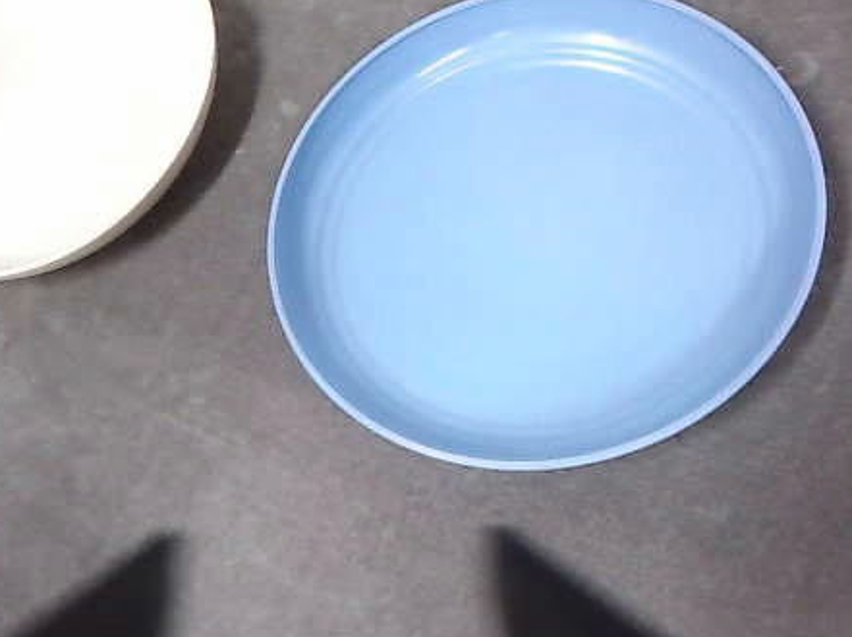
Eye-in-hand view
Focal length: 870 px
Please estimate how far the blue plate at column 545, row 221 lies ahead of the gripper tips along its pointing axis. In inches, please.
9.1
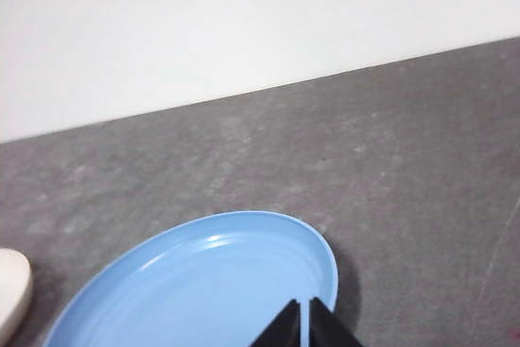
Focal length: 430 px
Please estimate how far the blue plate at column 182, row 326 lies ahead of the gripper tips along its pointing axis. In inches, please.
5.7
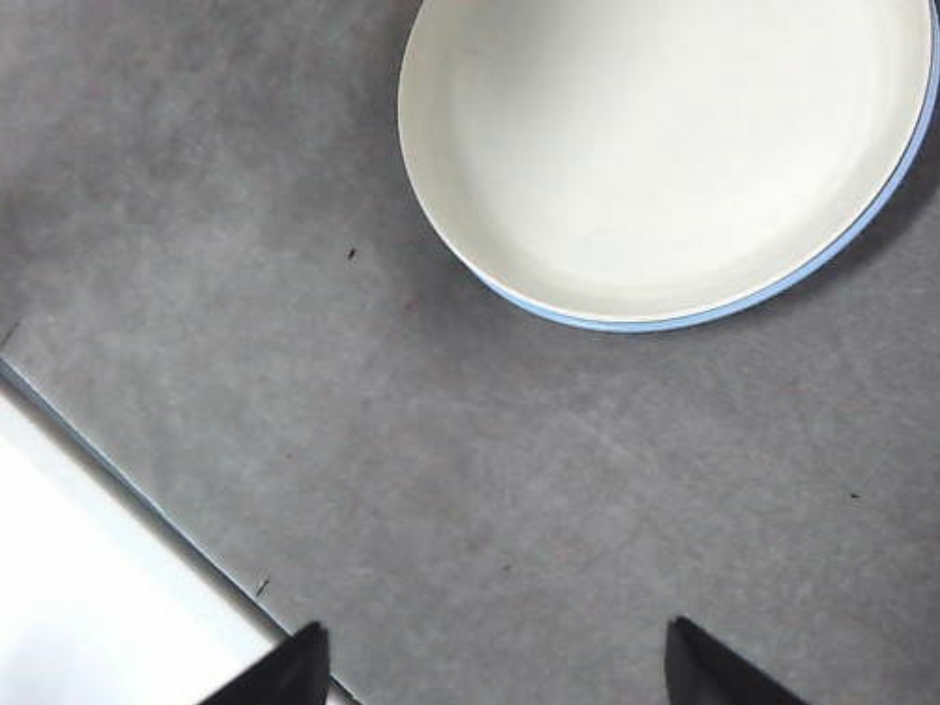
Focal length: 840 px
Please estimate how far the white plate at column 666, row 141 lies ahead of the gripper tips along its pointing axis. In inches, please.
10.4
